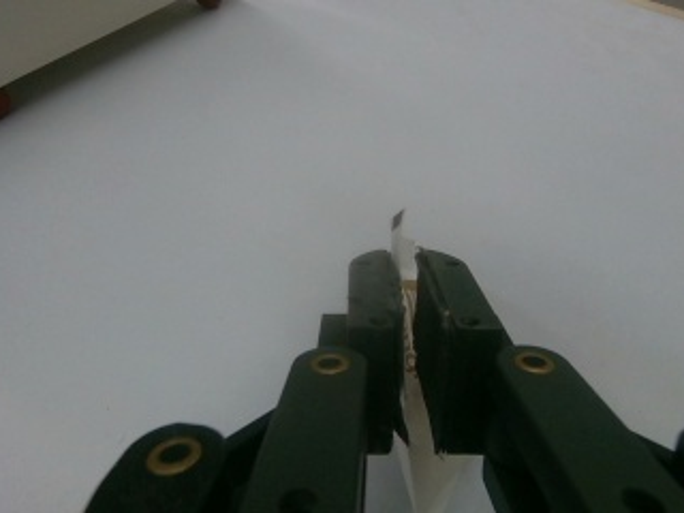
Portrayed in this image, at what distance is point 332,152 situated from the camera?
0.191 meters

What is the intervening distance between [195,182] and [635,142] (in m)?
0.190

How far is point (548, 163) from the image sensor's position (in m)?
0.192

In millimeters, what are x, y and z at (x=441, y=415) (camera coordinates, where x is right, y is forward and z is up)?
(17, 77, -27)

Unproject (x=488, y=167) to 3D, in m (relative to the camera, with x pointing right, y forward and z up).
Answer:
(0.060, 0.189, 0.037)

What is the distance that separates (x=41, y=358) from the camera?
138mm

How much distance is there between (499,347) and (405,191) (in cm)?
11.3

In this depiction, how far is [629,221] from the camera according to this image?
17.4 centimetres

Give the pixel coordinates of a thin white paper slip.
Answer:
(400, 236)

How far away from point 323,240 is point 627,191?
126 millimetres

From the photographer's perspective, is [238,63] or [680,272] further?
[238,63]

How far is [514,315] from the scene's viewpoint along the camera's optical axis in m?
0.149

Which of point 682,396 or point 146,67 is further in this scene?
point 146,67

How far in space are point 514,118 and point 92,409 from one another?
197 mm

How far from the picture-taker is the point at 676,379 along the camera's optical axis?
5.42 inches

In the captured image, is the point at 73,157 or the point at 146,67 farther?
the point at 146,67

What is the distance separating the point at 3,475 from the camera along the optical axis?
4.71 inches

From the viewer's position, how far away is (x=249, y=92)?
21.3 cm
